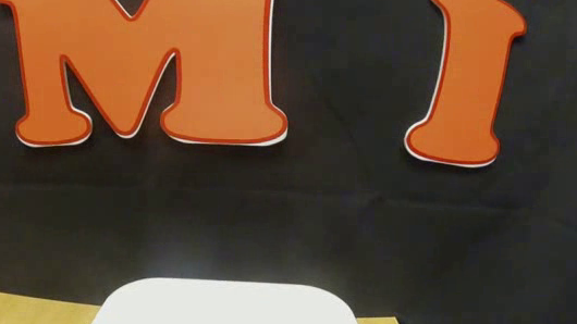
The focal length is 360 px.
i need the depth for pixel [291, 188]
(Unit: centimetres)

46.5

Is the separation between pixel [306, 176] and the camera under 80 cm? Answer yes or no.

yes

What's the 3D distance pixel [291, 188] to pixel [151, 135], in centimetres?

19.6

